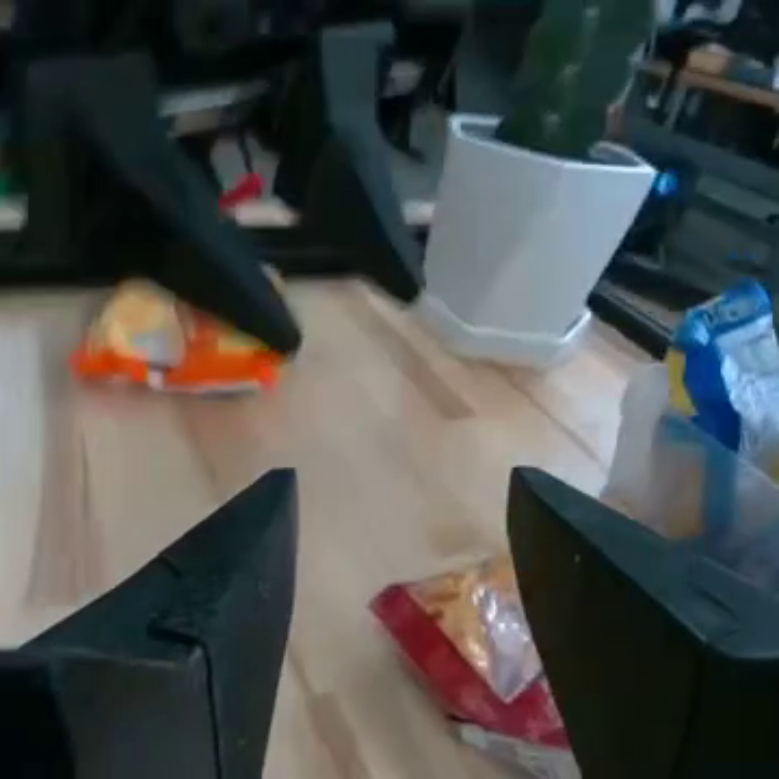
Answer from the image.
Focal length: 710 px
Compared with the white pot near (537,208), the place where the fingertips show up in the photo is lower.
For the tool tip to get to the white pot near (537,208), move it 4 inches to the right, 0 inches up and 13 inches forward.
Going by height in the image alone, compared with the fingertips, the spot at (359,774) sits lower.
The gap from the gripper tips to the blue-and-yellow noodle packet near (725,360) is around 10 inches.
